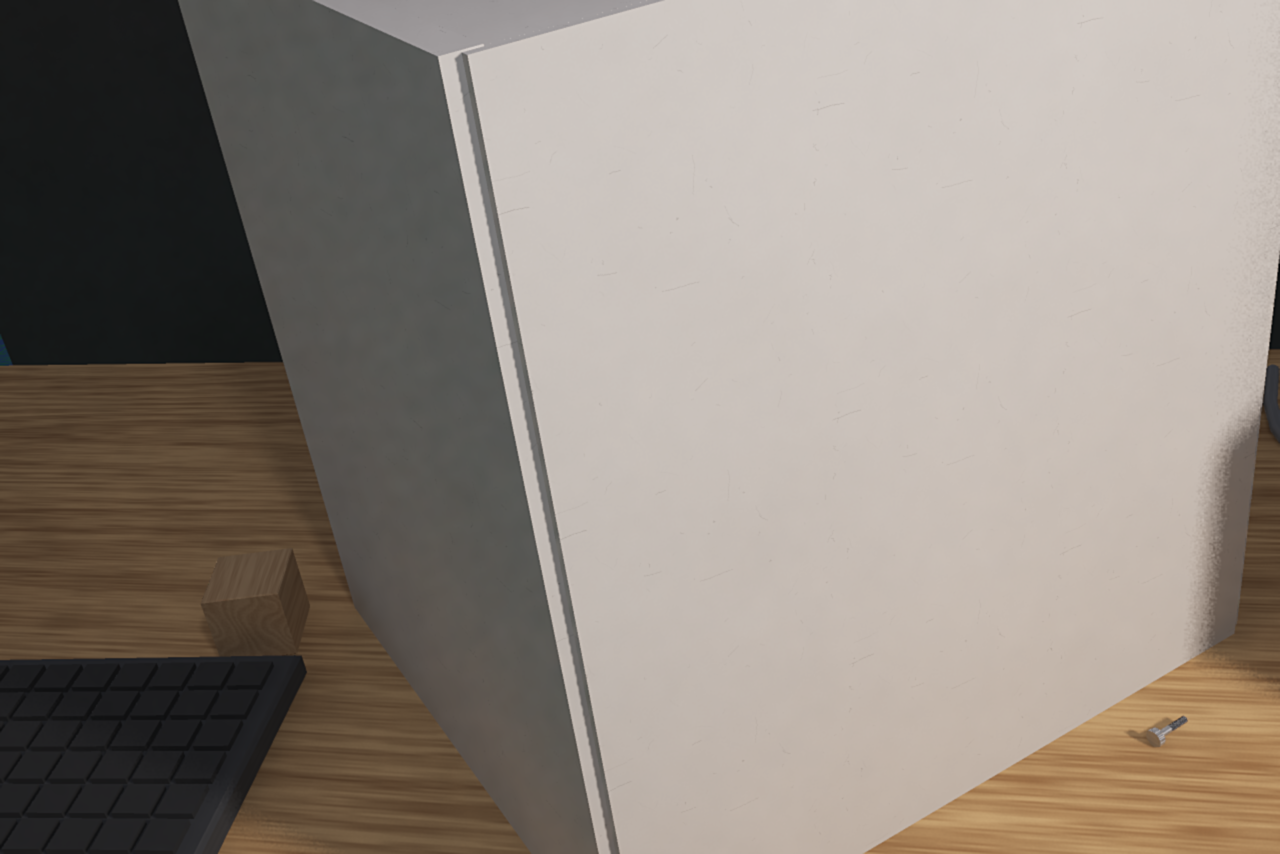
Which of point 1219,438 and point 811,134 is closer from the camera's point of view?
point 811,134

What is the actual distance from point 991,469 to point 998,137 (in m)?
0.116

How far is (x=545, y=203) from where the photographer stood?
342 millimetres

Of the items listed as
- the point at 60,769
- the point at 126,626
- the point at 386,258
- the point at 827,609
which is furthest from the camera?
the point at 126,626

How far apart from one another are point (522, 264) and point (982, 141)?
0.151 m

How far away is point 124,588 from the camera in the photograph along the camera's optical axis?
72.9 cm

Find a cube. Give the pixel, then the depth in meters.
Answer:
(256,604), 0.647 meters

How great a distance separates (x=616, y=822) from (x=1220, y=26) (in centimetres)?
31.7

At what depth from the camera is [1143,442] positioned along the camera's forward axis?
507 mm

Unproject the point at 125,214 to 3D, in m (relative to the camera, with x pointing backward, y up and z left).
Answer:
(-1.222, 0.187, 0.452)

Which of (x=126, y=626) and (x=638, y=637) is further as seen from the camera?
(x=126, y=626)

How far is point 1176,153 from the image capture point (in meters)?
0.454

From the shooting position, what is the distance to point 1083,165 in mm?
434

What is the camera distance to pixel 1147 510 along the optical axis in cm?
52.5

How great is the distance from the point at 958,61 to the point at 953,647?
0.210m

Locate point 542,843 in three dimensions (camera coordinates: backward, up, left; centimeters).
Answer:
(-51.4, -15.4, 3.6)

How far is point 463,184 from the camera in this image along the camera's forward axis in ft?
1.092

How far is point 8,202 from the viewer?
1.241 m
